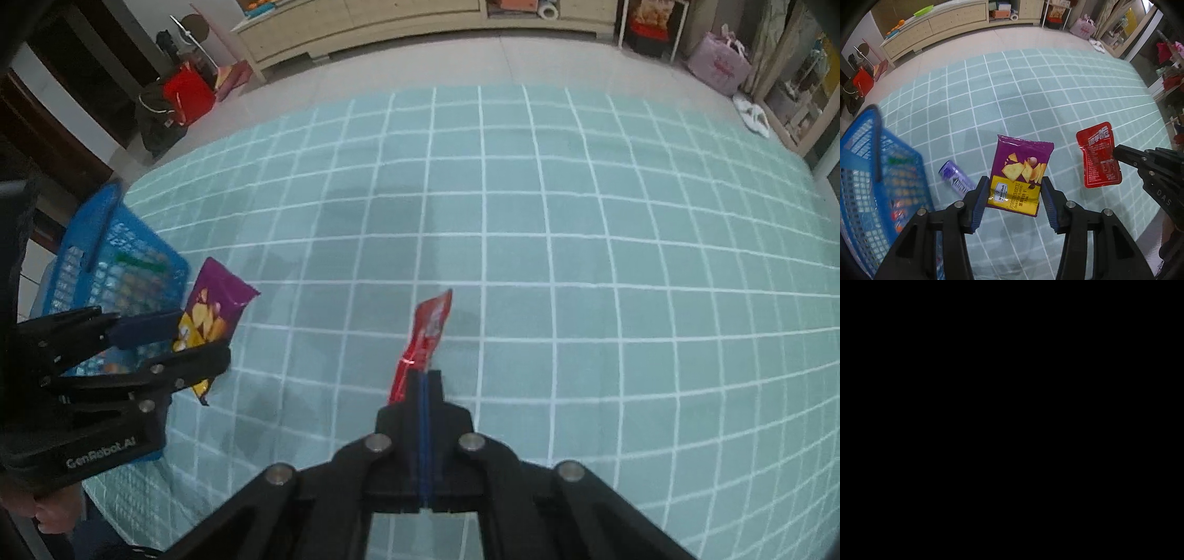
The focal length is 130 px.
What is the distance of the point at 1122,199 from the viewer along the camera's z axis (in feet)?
0.475

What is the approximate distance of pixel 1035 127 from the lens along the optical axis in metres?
0.172

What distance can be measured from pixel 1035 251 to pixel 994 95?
21.9cm

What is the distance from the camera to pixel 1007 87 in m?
0.189

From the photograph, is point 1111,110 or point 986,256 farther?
point 1111,110

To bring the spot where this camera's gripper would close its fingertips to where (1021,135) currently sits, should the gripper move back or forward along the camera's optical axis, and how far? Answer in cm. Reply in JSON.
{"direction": "forward", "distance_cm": 3.6}

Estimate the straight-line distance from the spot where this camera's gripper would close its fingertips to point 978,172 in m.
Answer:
0.047

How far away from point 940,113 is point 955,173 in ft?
0.316

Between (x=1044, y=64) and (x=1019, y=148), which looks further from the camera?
(x=1044, y=64)

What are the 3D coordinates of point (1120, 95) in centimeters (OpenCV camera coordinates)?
(23.4, -10.9, 20.7)

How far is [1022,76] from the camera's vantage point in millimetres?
197

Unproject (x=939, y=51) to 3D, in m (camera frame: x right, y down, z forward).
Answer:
(-0.653, -0.822, 0.804)

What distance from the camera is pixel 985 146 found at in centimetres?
16.1

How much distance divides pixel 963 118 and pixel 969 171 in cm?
7.1

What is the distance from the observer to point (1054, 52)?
0.226 m

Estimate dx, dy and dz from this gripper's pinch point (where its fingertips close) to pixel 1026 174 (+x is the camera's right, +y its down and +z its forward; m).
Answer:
(0.010, -0.012, -0.031)

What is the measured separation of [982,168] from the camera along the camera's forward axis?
15.3cm

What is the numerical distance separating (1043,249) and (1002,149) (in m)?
0.135

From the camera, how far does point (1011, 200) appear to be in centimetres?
9.9

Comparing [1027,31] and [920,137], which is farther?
[1027,31]

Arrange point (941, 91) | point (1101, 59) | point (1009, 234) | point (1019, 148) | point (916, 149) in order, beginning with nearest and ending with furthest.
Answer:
point (1019, 148) < point (1009, 234) < point (916, 149) < point (941, 91) < point (1101, 59)

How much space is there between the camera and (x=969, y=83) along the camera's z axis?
7.41 inches

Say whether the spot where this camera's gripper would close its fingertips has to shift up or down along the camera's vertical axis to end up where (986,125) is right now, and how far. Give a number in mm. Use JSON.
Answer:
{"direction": "up", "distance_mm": 60}

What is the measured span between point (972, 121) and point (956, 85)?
78mm

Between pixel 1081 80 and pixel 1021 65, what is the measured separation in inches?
4.49

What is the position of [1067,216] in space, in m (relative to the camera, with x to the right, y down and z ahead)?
(0.032, 0.042, 0.066)

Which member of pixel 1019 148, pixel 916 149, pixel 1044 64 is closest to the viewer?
pixel 1019 148
